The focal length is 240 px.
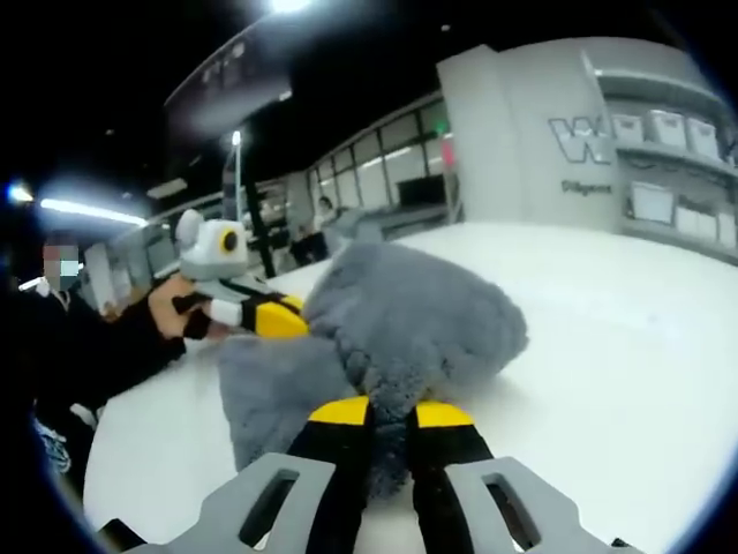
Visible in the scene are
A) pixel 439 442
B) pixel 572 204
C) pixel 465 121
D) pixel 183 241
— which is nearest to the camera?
pixel 439 442

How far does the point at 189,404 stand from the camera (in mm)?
173

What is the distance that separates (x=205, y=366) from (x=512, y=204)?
2719 millimetres

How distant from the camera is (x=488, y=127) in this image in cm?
205.9

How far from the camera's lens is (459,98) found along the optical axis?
6.965 feet

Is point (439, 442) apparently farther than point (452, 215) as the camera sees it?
No

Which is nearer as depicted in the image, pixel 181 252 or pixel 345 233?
pixel 181 252

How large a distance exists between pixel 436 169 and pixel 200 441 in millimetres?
3961

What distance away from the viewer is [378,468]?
92 millimetres

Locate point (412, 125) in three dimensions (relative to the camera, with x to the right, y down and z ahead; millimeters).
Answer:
(465, -2683, 3394)

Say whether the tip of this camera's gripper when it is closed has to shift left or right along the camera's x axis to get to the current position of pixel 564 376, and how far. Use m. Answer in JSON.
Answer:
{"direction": "right", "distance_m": 0.133}

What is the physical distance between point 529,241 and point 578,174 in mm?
1955

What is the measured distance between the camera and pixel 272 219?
4.77 meters

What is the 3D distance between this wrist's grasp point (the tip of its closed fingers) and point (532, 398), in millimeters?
100

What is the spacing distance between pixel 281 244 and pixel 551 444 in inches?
218.50

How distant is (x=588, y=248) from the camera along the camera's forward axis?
433 millimetres

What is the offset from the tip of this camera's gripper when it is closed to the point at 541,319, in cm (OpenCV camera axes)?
(16.4, -2.0, 10.3)

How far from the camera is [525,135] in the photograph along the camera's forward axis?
179.8 centimetres

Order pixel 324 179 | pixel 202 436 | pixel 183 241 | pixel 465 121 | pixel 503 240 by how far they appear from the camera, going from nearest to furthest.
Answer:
pixel 202 436 < pixel 183 241 < pixel 503 240 < pixel 465 121 < pixel 324 179

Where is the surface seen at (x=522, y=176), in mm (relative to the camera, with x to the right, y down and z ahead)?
(1411, -1131, 2012)

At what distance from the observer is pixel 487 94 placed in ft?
6.12

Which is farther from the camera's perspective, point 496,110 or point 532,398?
point 496,110

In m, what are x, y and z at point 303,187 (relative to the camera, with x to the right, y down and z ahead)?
(-1.856, -2.306, 5.113)

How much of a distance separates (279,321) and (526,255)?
47.8cm

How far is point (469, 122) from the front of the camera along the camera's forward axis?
7.173 ft

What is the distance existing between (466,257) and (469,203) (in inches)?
95.57

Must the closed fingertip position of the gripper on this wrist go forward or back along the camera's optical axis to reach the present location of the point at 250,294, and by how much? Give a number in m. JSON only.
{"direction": "forward", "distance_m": 0.114}
